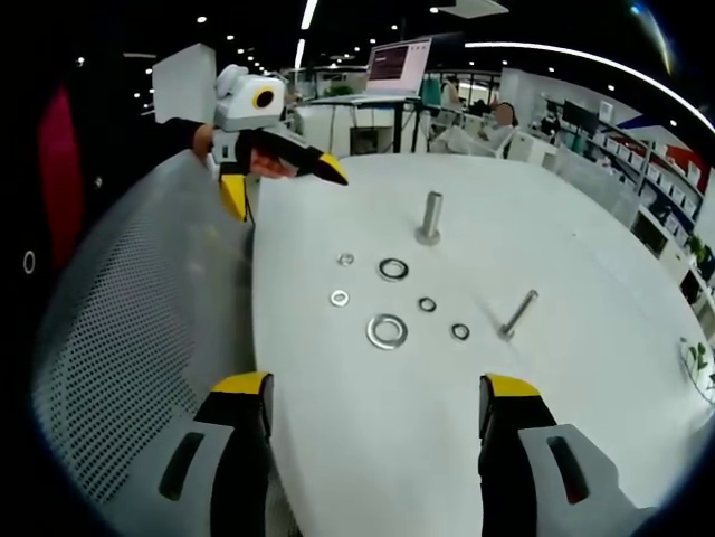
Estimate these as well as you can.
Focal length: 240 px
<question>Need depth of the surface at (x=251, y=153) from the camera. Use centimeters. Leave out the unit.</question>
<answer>24.9</answer>
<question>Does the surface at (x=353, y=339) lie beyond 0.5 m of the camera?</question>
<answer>No</answer>
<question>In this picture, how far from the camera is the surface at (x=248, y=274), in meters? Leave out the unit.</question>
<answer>0.274</answer>
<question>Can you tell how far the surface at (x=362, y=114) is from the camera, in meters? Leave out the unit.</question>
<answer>1.746</answer>
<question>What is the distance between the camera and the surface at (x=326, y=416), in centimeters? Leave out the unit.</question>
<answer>14.9</answer>
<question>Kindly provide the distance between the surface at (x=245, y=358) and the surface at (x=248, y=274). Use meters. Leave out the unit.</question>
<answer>0.117</answer>
